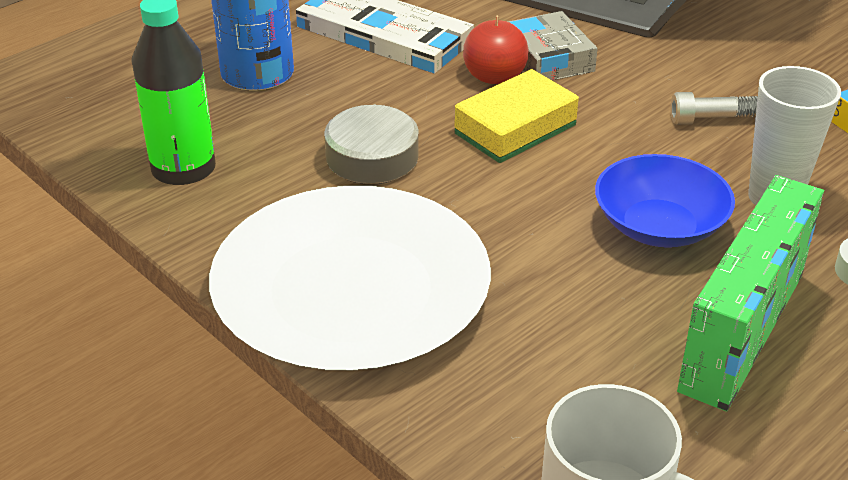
- Estimate how far the spot at column 576, row 334 lies from the bowl located at column 664, row 199 in the physical scene.
- 0.190m
- is the bowl located at column 664, row 199 further away than 0.77m from cam
- Yes
- Out of the box located at column 556, row 46 and the spot at column 812, row 82, which one is the farther away?
- The box located at column 556, row 46
- Pick the farther one: the spot at column 576, row 334 or the bolt located at column 709, row 107.
- The bolt located at column 709, row 107
- Judging from the image, how far is the spot at column 778, row 245 from the box located at column 556, row 46?
- 0.411m
- Let me know whether the spot at column 396, row 141 is farther from the camera than 0.44m.
- Yes
- How far is the spot at column 396, row 141 located from the bolt located at column 709, row 107?
- 0.304m
- What distance is the spot at column 480, row 254 from the camera at?
- 0.983m
